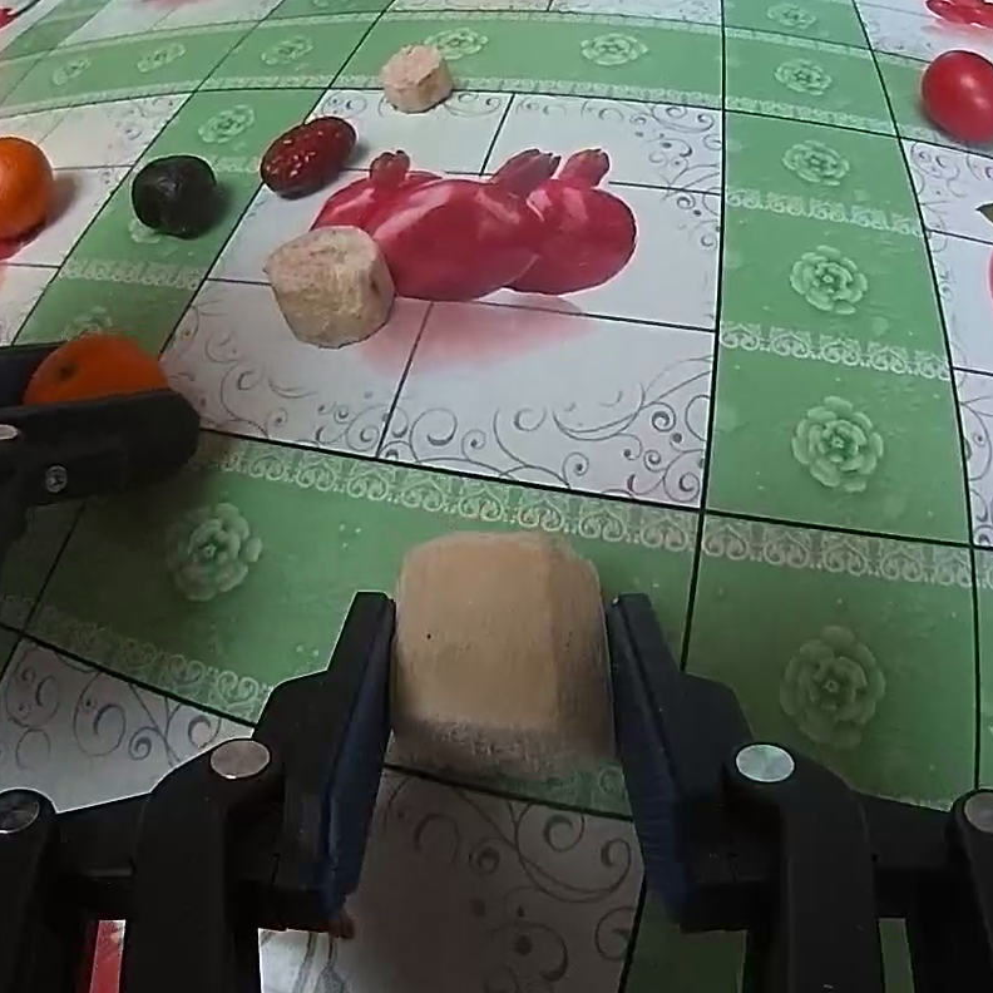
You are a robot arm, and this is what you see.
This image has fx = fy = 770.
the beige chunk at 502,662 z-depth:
4.0 inches
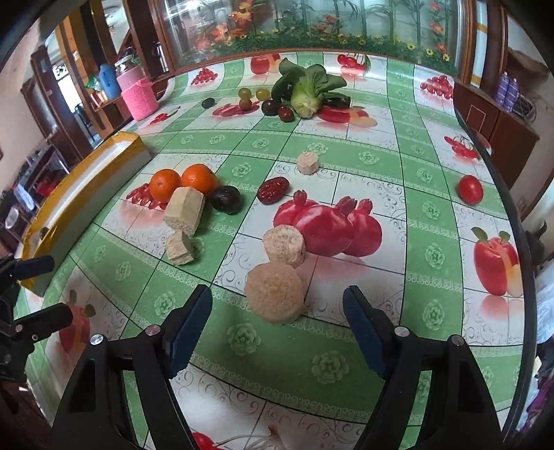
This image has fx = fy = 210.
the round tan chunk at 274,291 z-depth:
4.4 inches
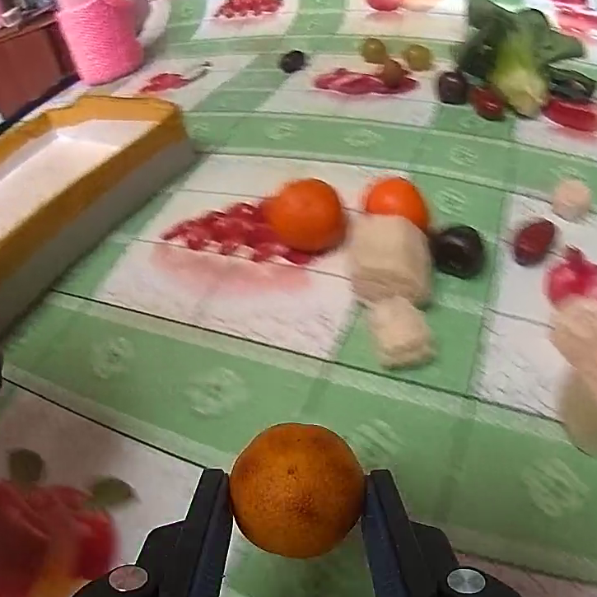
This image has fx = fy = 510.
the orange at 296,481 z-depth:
4.1 inches
